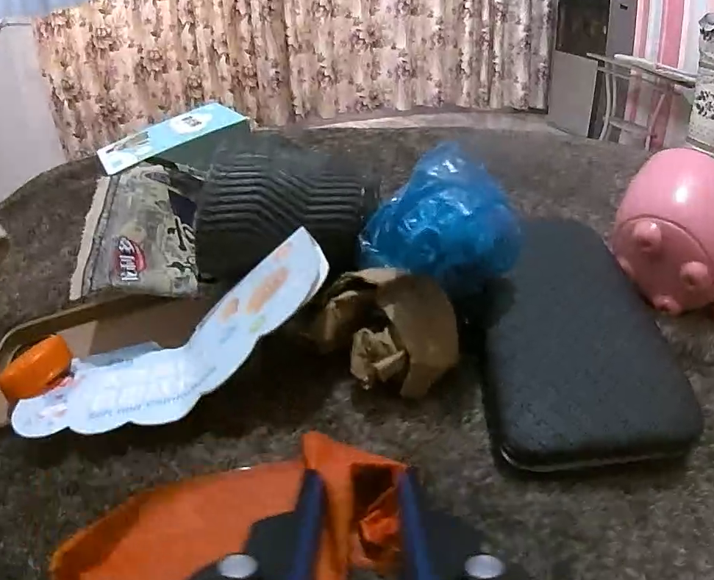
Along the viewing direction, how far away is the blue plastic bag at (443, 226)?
14.6 cm
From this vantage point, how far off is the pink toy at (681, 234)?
17.2 cm
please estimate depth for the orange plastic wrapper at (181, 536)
10.8 cm
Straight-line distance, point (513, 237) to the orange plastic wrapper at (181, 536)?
14.9 cm
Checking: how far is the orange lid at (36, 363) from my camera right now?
15.5 cm
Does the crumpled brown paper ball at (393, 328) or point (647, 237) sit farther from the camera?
Point (647, 237)
